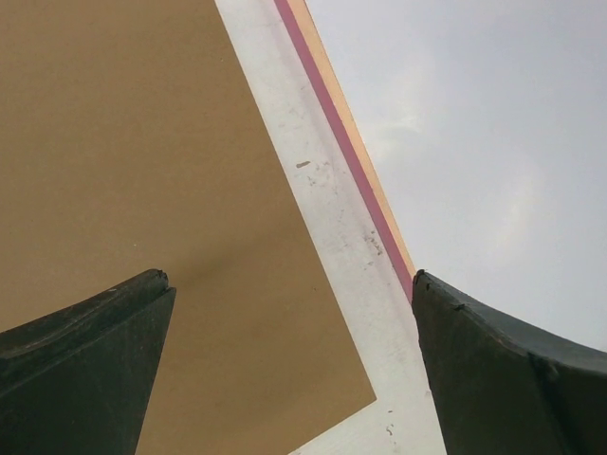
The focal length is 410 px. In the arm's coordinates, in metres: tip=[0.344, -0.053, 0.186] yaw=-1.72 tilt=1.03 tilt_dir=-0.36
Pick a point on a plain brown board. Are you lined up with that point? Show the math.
Plain brown board: pixel (94, 172)
Going straight down, the gripper lands at: (225, 277)
Gap right in the picture: about -0.096 m
Gap up in the picture: about 0.074 m
Picture right, in the arm's axes = (cos(yaw), sin(yaw)) = (cos(-1.72), sin(-1.72)) = (-0.149, -0.989)
Picture up, in the arm's axes = (-sin(yaw), cos(yaw)) = (0.989, -0.149)
Move = gap right * picture right + gap up * picture up = -0.096 * (-0.149, -0.989) + 0.074 * (0.989, -0.149) = (0.087, 0.084) m
New position = tip + move = (0.344, -0.053) + (0.087, 0.084) = (0.431, 0.031) m
Distance to move = sqrt(0.087^2 + 0.084^2) = 0.121 m
Lined up (within 0.02 m)? 0.121 >= 0.02, so no
